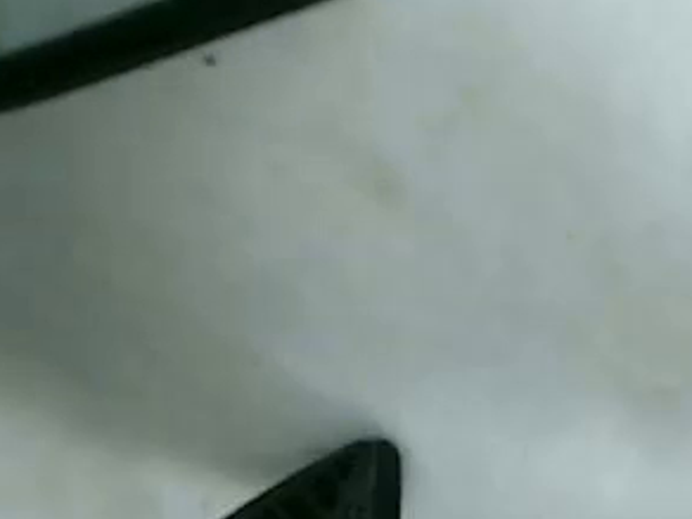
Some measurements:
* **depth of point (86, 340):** 5 in
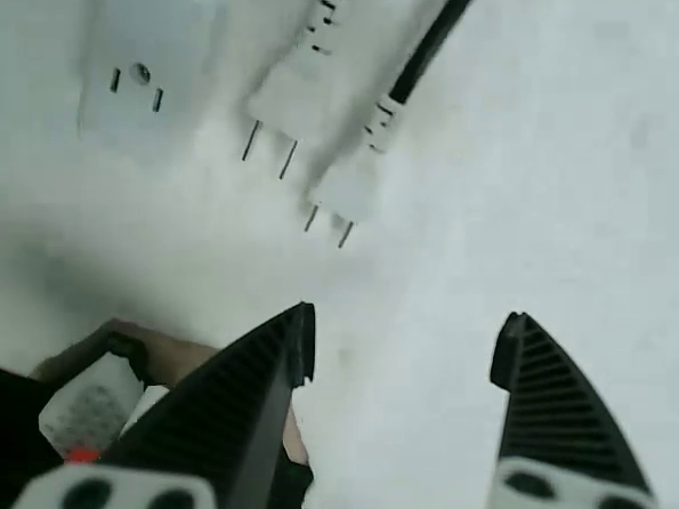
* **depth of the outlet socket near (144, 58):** 5 in
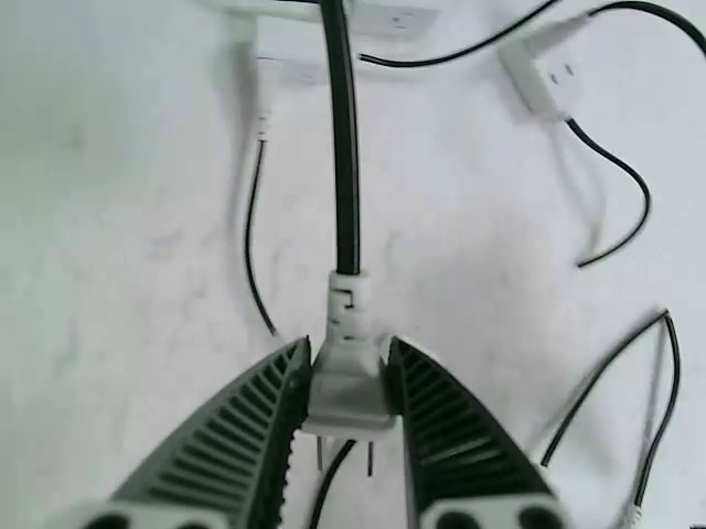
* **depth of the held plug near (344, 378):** 5 in
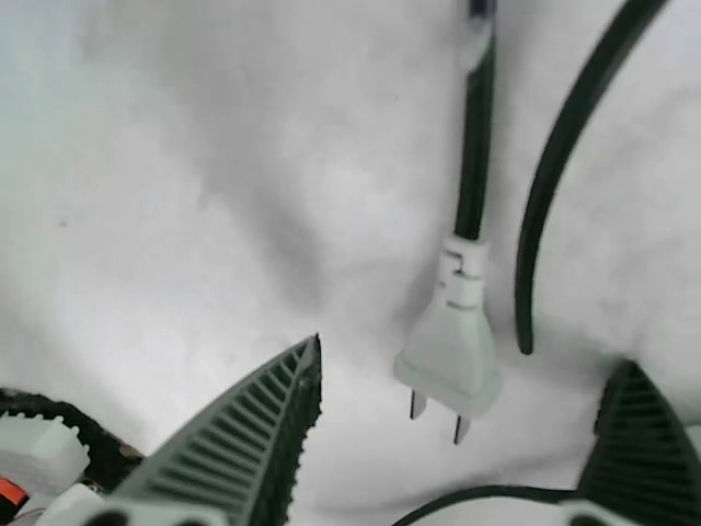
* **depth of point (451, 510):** 6 in
